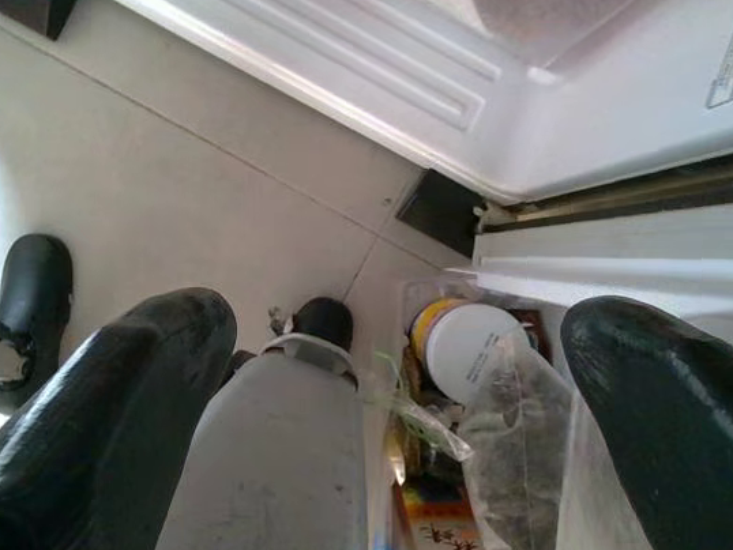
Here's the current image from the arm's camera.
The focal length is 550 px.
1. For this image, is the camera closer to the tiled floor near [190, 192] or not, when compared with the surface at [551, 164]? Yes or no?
no
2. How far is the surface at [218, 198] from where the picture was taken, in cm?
The depth is 62.5 cm.
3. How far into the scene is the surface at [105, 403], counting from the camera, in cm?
Looks like 6.2 cm.
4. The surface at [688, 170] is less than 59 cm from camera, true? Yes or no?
yes
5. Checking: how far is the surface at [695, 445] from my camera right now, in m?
The camera is 0.071 m from the surface at [695, 445].
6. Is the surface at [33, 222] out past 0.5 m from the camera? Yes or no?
yes
